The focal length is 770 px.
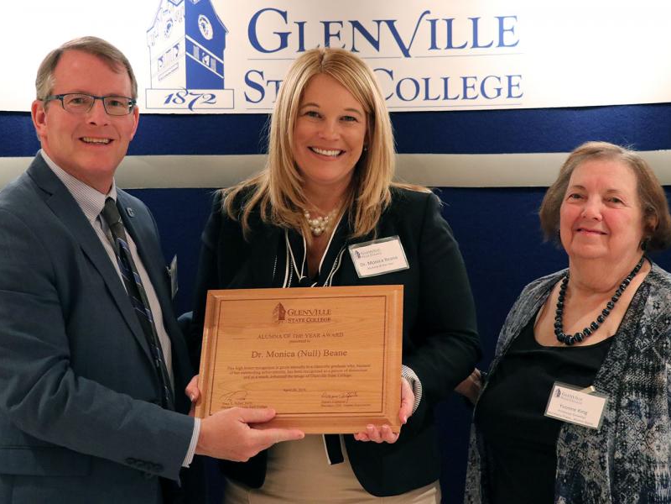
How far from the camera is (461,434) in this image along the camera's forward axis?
138 inches

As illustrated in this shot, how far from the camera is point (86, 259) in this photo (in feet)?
6.77

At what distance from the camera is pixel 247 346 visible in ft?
6.91

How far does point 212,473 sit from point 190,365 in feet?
4.30

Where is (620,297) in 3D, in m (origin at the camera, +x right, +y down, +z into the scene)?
(0.88, 0.14, 2.37)

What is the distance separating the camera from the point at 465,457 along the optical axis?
352cm

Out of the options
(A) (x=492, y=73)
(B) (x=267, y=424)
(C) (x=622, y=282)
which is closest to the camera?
(B) (x=267, y=424)

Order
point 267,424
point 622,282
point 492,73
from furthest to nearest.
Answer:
point 492,73
point 622,282
point 267,424

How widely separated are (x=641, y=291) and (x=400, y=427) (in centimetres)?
88

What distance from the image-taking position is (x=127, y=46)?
3.25m

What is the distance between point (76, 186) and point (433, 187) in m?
1.65

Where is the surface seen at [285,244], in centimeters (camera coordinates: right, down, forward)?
(-15, -2, 235)

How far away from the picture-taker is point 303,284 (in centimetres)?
228

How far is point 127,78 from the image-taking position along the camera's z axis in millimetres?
2299

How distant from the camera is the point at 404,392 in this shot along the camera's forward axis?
2.10 metres

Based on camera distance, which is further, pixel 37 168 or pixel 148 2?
pixel 148 2

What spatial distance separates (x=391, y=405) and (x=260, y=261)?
62 cm

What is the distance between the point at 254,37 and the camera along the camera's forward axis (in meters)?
3.26

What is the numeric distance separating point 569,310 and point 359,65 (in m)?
1.04

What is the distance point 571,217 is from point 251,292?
1.06 metres

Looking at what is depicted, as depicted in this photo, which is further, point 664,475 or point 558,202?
point 558,202

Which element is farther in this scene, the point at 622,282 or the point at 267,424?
the point at 622,282

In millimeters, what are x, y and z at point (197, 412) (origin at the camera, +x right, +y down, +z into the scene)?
(-371, 430, 2062)
